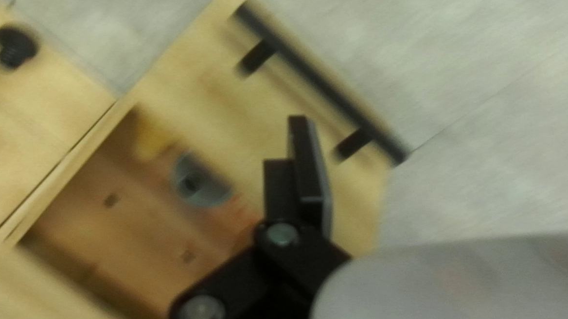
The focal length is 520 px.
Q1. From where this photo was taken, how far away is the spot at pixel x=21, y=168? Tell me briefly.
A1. About 35.7 centimeters.

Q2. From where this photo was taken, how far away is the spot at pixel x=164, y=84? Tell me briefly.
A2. About 28.0 centimeters.

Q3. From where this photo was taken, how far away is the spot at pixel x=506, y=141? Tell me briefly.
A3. About 37.4 centimeters.

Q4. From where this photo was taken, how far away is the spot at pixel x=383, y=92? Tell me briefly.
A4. About 37.6 centimeters.

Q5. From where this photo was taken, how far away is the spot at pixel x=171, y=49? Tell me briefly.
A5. About 29.2 centimeters.

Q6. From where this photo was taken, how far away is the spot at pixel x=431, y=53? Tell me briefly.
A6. About 34.7 centimeters.

